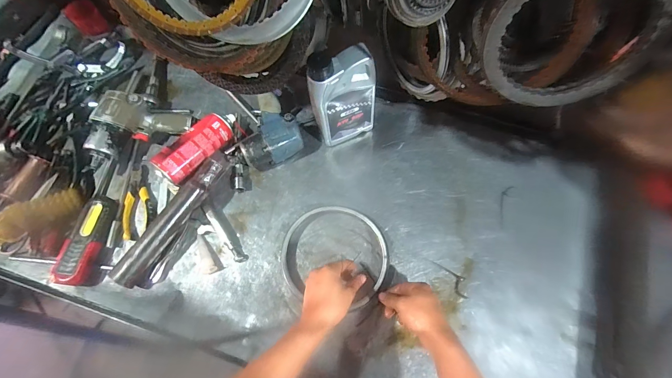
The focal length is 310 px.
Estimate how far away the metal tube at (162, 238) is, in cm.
58.1
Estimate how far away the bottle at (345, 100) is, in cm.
59.7
